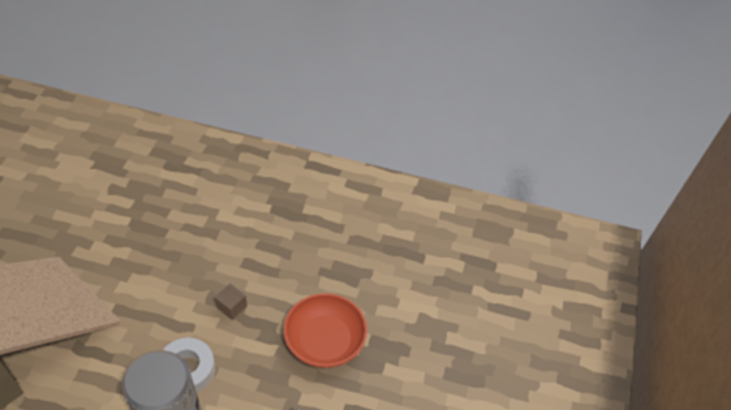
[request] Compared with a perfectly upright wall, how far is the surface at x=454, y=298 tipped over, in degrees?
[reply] 90
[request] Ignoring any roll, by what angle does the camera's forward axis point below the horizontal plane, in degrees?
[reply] 51
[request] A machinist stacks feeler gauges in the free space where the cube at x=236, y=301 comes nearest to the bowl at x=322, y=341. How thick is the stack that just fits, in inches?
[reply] 2.2
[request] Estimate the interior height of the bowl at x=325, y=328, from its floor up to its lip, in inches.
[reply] 0.8
